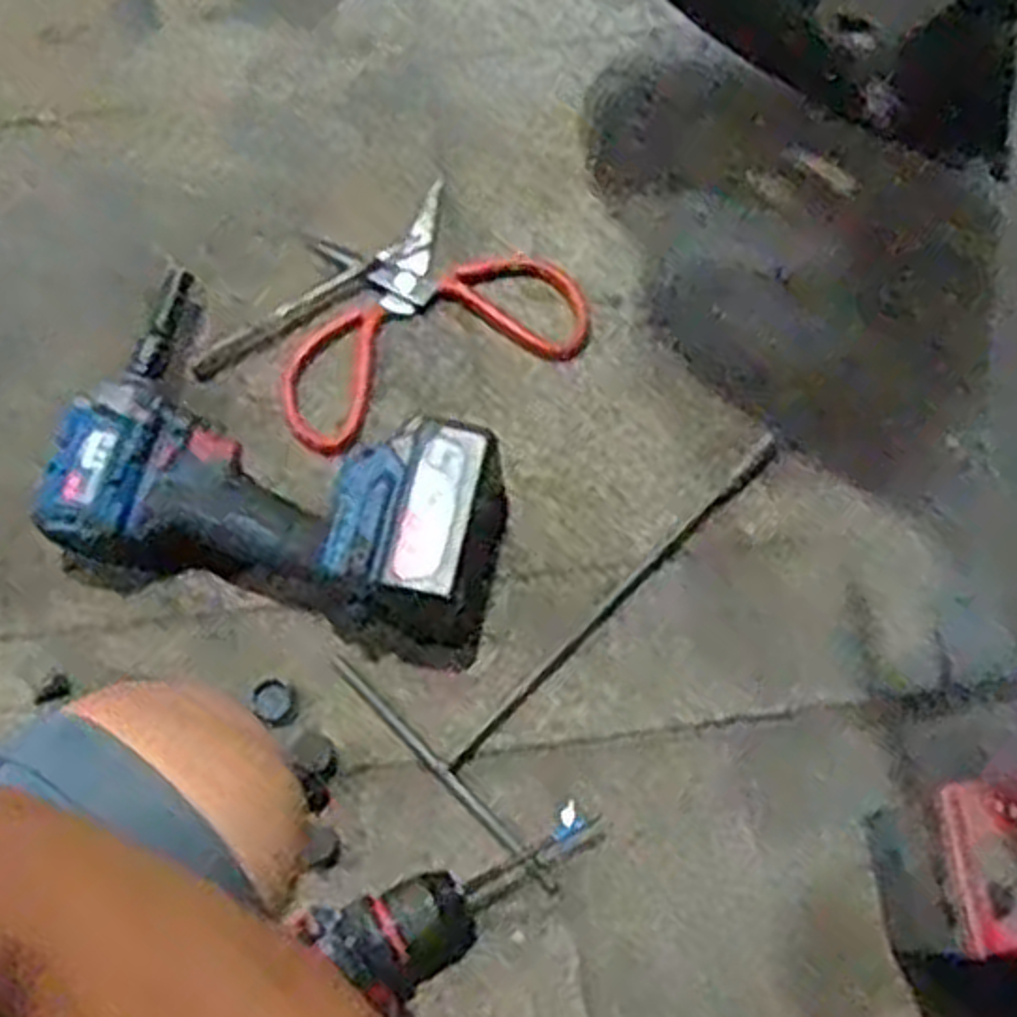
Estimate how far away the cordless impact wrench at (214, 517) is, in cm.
76.1
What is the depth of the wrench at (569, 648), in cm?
77.1
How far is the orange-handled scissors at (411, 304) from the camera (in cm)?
82.5
